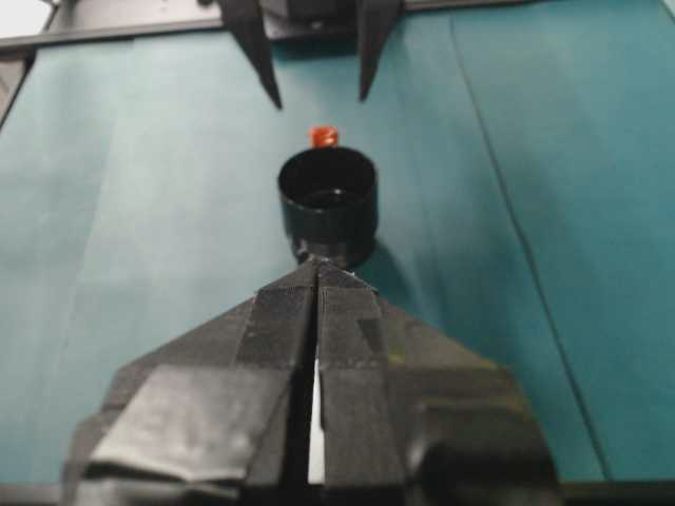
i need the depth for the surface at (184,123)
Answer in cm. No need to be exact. 64 centimetres
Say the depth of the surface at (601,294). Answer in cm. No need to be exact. 47 centimetres
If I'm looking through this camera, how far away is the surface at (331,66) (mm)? 697 millimetres
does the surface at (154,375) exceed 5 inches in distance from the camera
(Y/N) N
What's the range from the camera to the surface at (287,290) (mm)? 98 millimetres
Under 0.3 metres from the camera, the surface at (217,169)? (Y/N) N
